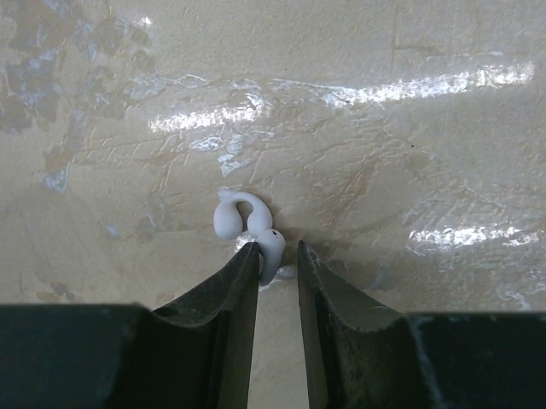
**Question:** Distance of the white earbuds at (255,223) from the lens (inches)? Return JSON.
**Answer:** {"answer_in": 6.3}

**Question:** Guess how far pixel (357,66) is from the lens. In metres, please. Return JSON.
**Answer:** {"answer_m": 0.140}

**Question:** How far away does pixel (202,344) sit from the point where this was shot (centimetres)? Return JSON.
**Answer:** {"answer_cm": 5.1}

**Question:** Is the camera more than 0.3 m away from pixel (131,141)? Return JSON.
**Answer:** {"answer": false}

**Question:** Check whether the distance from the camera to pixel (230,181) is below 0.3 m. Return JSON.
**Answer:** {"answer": true}

